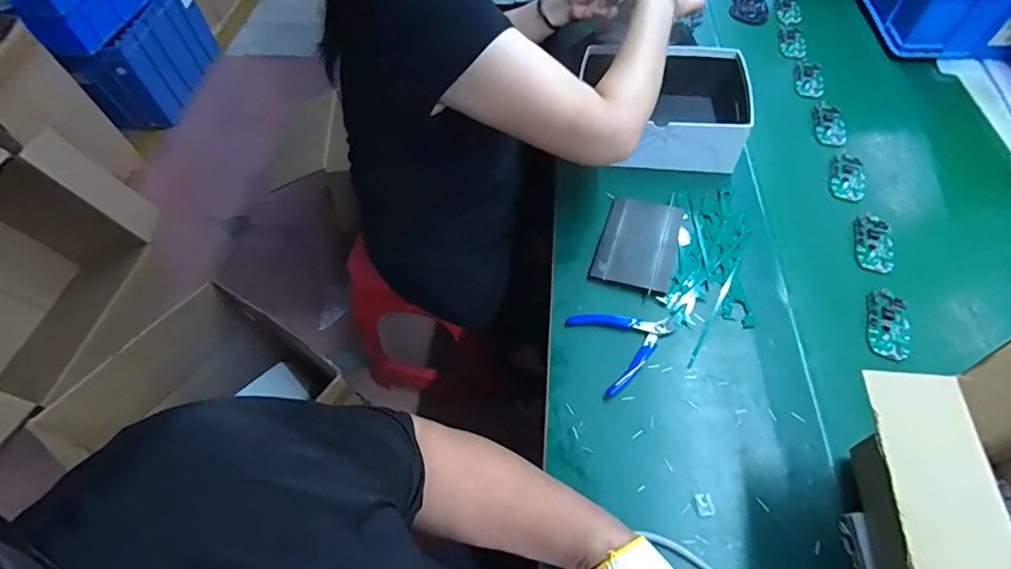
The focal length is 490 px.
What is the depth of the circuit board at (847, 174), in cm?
74.1
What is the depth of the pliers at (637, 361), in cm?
59.9
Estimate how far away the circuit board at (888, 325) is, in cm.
60.0
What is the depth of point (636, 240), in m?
0.67
